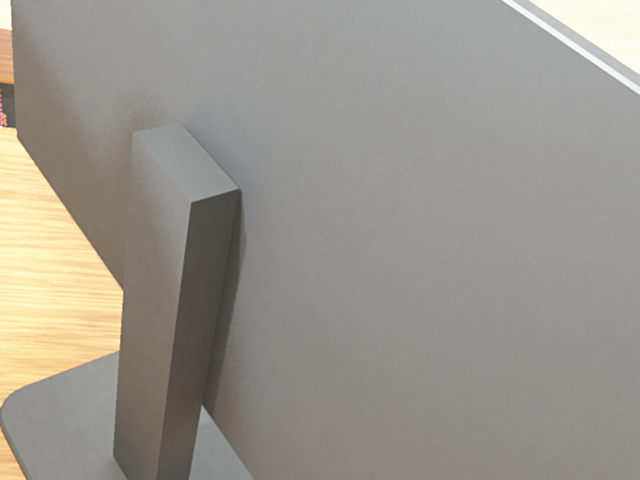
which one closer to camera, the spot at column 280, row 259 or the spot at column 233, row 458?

The spot at column 280, row 259.

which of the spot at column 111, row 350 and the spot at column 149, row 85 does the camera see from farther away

The spot at column 111, row 350.

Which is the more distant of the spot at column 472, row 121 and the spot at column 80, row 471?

The spot at column 80, row 471.

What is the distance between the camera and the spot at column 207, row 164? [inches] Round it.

15 inches.

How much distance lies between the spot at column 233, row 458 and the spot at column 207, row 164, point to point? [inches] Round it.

11 inches.

